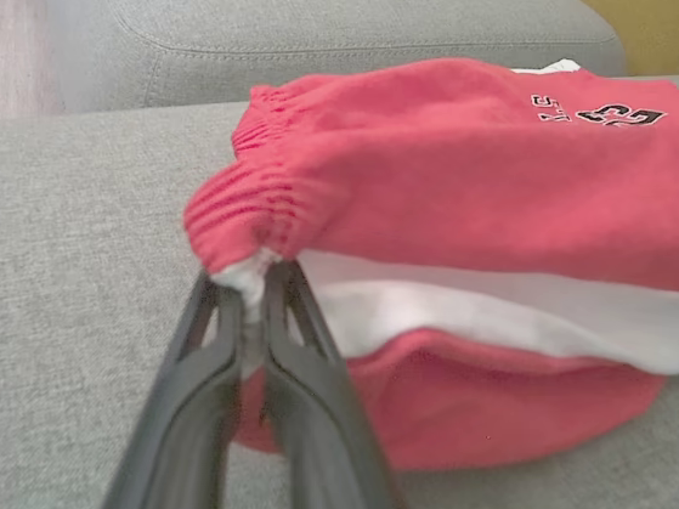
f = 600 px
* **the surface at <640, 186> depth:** 6.9 inches
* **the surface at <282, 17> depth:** 19.1 inches
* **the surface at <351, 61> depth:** 19.8 inches
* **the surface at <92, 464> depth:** 5.3 inches
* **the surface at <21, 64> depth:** 40.2 inches
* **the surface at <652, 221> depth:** 6.5 inches
